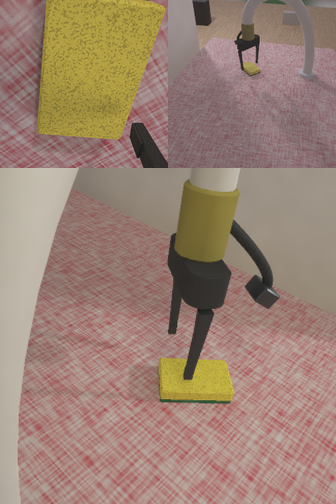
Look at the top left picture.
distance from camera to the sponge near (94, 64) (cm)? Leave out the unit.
13.6
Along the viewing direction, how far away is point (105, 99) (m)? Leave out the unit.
0.151
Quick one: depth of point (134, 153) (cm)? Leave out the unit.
22.2
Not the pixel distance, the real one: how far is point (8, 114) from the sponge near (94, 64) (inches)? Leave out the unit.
3.8
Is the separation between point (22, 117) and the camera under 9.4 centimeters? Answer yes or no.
no
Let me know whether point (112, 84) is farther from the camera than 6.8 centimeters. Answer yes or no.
yes
